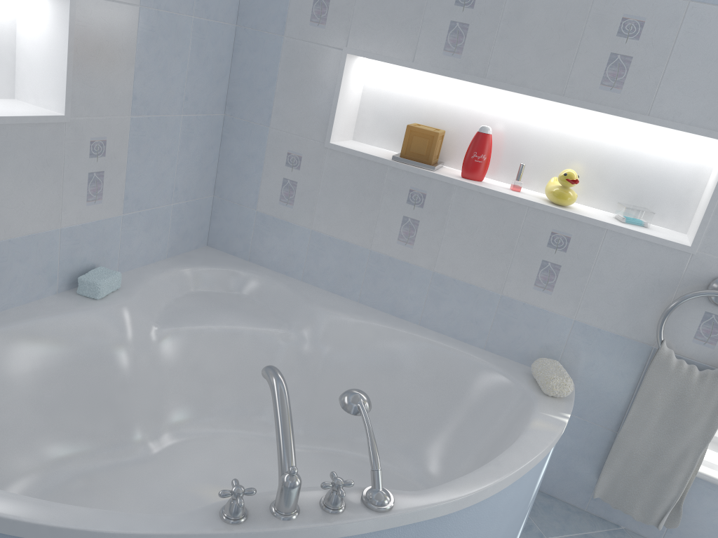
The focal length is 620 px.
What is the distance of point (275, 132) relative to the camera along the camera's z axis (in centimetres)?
236

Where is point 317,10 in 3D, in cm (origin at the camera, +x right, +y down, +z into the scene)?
(-15, -91, 218)

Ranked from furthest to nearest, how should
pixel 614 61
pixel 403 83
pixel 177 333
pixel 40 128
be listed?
1. pixel 403 83
2. pixel 177 333
3. pixel 614 61
4. pixel 40 128

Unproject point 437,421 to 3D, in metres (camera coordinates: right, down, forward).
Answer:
(0.27, 0.53, 2.18)

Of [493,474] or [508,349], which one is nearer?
[493,474]

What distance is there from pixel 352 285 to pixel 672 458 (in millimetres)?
1224

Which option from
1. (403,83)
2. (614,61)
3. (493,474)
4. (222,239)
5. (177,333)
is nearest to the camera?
(493,474)

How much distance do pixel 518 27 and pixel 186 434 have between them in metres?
1.70

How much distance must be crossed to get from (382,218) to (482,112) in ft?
1.71

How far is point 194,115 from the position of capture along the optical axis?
2277 millimetres

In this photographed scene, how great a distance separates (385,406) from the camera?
2.23 meters

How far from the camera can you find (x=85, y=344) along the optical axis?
187cm

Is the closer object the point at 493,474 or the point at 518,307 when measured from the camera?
the point at 493,474

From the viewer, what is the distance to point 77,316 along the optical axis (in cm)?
188

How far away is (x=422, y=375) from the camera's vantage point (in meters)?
2.21

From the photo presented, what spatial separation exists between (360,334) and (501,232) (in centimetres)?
61

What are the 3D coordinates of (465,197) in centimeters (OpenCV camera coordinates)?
(37, -24, 213)

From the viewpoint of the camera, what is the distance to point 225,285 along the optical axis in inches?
96.0

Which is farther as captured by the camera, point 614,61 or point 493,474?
point 614,61

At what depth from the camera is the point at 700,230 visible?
6.08 feet

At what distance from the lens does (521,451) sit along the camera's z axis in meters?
1.67

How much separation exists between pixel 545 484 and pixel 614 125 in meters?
1.28

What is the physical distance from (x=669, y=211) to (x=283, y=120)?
4.56ft
